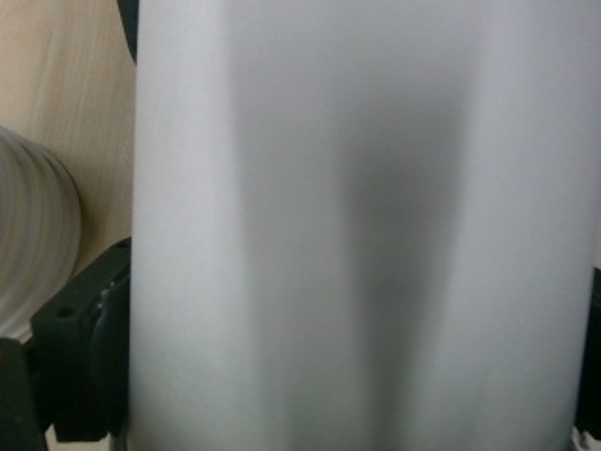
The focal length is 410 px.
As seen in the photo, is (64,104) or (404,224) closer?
(404,224)

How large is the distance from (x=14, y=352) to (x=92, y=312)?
0.013 metres

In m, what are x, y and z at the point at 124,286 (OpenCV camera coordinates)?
(-0.032, 0.011, 0.072)

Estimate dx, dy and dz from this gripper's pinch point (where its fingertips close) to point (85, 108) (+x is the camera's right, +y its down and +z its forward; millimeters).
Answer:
(-98, -58, 57)

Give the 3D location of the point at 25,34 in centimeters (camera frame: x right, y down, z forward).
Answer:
(-12.4, -8.6, 17.9)

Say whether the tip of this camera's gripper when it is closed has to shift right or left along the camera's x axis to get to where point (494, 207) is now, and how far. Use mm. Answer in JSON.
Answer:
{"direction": "right", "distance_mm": 20}

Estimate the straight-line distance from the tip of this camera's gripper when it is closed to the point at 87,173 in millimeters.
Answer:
111

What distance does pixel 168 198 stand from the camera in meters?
0.060

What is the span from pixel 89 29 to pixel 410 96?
7.09 inches

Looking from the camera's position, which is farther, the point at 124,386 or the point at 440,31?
the point at 124,386

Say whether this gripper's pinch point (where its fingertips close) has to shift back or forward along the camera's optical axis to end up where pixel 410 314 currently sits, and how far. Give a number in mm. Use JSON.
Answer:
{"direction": "back", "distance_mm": 56}

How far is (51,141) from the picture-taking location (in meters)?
0.169

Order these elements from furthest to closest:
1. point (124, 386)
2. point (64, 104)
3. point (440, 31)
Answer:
point (64, 104) → point (124, 386) → point (440, 31)

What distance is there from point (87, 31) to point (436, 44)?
18.1 centimetres

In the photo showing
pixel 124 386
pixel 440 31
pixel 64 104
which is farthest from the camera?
pixel 64 104

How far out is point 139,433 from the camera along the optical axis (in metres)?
0.069

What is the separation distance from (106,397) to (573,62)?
0.087 metres

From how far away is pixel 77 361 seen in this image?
0.209 feet

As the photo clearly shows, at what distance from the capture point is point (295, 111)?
5.4 cm

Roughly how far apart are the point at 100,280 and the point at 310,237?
0.042 metres

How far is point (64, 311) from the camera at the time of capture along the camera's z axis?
65mm

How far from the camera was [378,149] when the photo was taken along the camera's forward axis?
0.055 meters

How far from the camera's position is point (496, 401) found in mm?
60

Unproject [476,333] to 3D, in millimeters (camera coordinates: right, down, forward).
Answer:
(25, 15, 58)

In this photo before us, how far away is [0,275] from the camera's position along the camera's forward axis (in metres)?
0.127

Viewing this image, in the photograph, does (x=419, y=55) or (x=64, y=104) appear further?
(x=64, y=104)

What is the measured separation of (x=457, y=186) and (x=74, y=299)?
63 mm
